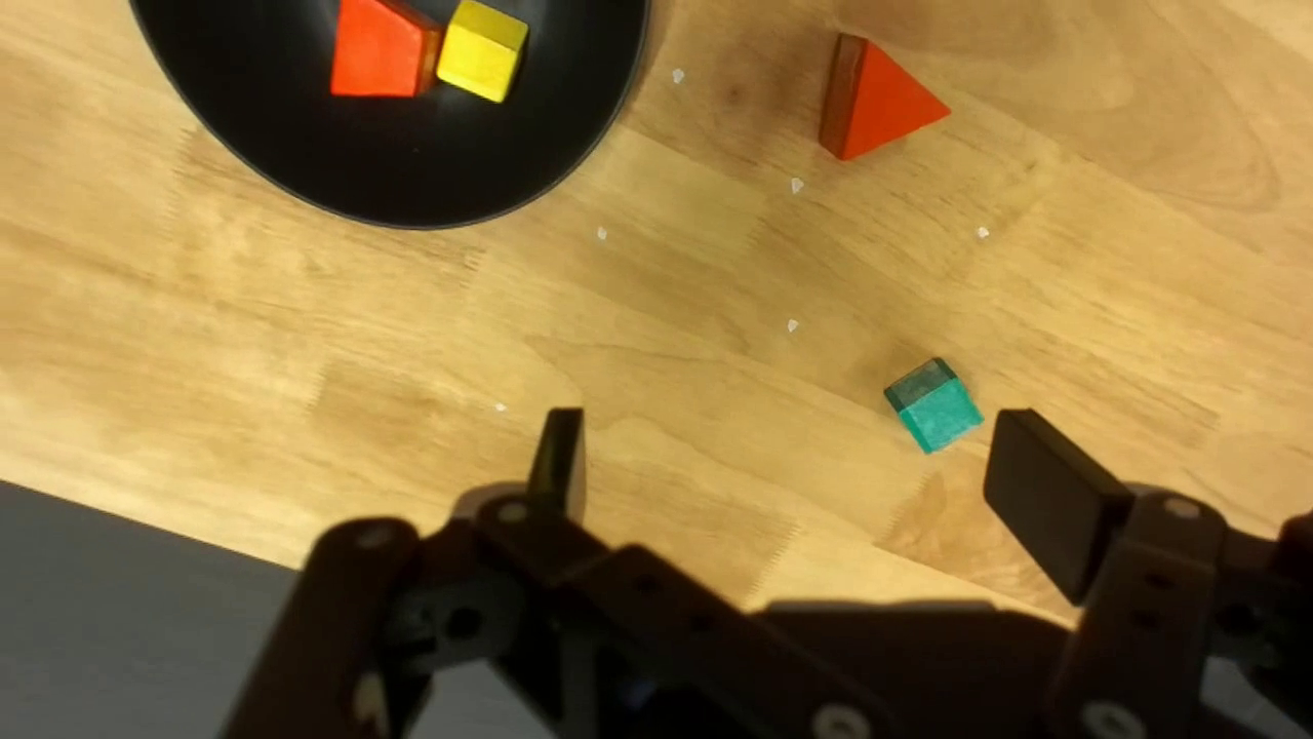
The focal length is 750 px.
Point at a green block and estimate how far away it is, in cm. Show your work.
Pixel: (927, 396)
Edge pixels: (912, 372), (956, 438)
Size in pixels = sqrt((956 - 912)^2 + (438 - 372)^2) = 79 px
Actual size: about 3.9 cm
Depth = focal length * actual size / size in pixels = 750 * 3.9 / 79 = 37.0 cm
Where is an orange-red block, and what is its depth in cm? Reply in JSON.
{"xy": [882, 106], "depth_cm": 29.7}
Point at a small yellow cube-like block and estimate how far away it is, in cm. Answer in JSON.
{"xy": [485, 34], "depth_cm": 29.5}
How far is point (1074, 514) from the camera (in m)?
0.130
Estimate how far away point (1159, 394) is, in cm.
40.3
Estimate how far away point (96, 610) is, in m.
1.001
